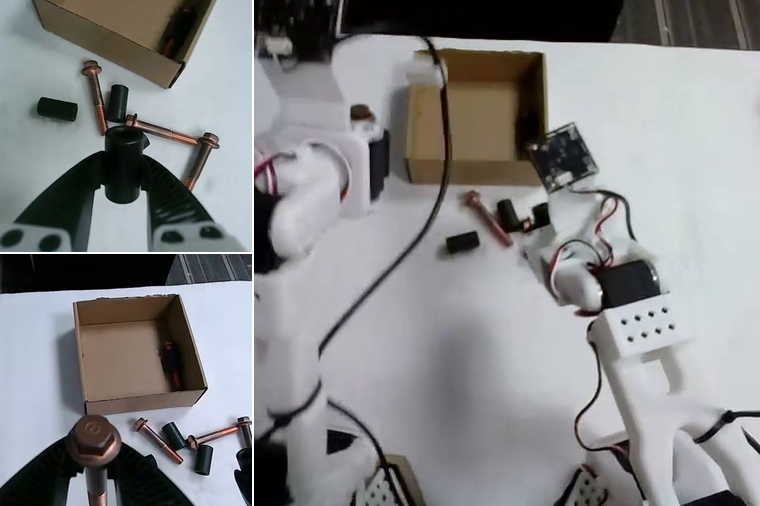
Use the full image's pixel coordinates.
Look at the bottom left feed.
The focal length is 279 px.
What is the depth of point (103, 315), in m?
0.397
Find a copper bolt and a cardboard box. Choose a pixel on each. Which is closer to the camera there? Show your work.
Copper bolt: pixel (94, 439), depth ≈ 10.4 cm
Cardboard box: pixel (137, 399), depth ≈ 33.0 cm
Compare the depths: 10.4 < 33.0
Closer: copper bolt
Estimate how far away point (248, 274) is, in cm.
139.2
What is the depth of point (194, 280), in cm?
134.5
